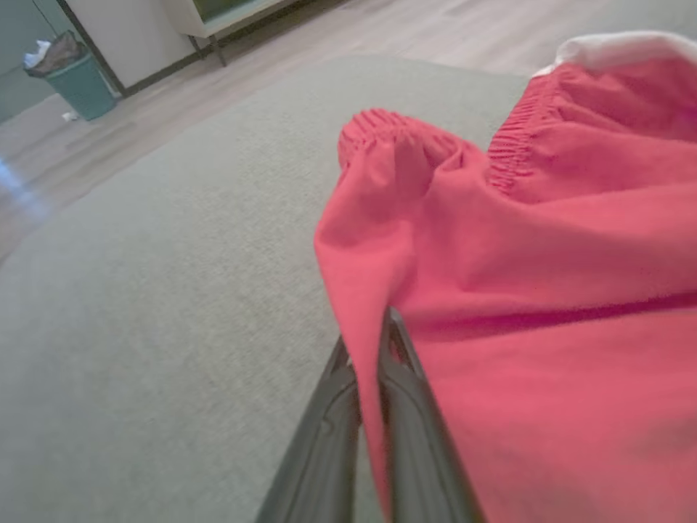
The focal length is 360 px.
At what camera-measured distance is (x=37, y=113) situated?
7.532 feet

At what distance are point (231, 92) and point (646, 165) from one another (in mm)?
1711

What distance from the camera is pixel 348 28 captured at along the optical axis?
1750 mm

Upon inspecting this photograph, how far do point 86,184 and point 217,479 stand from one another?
5.314ft

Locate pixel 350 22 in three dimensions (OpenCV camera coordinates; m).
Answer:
(0.011, -1.149, 1.807)

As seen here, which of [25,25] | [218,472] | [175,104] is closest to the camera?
[218,472]

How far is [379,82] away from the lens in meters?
0.340

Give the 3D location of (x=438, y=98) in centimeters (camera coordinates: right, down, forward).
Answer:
(7.0, -12.6, 28.4)

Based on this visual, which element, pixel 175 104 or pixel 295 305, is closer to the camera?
pixel 295 305

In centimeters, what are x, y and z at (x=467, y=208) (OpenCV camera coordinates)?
(3.8, -1.7, 11.4)

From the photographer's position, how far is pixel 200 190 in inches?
11.15

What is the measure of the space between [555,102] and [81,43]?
7.431 ft

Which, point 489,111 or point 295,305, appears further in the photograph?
point 489,111

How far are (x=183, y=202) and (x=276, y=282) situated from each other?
139 mm

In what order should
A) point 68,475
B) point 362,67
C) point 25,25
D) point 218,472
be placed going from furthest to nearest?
point 25,25
point 362,67
point 68,475
point 218,472

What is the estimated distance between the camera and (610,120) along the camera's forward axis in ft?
0.522

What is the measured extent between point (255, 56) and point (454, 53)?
1.045 m

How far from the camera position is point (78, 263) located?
0.276 meters

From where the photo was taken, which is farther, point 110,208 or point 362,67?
point 362,67

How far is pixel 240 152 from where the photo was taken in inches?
12.21

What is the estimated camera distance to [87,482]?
0.150m

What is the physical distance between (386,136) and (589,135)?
0.095 m

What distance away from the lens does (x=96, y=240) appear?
0.289m
